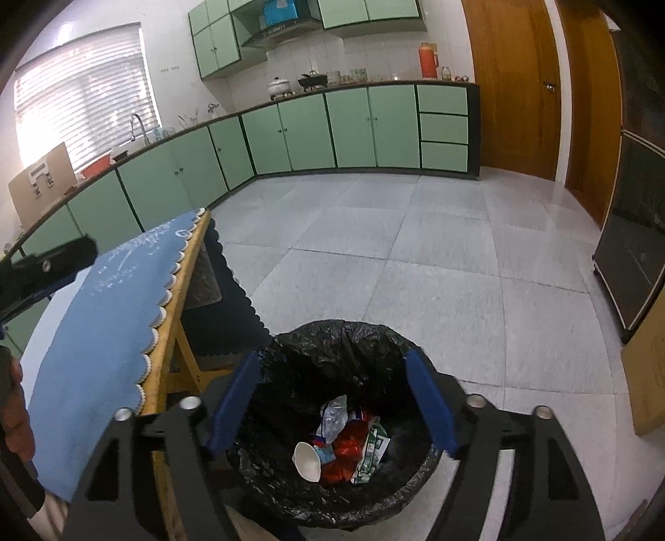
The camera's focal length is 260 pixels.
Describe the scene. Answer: A gripper with blue pads is held over a black-lined bin with some rubbish inside, in a kitchen with a pale tiled floor. Green cabinets with a dark countertop curve around the room, with a window on the left and wooden doors on the right. A table with a blue cover stands at the left.
How far does the cup located at 306,460 lie from the point of view of this shot? (in centimeters) Answer in a sentence. Answer: I'd say 39.2 cm.
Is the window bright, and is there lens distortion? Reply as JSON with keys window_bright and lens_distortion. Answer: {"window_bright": true, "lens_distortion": true}
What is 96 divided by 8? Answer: 96 divided by 8 is 12.
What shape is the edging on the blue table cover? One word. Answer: Scalloped
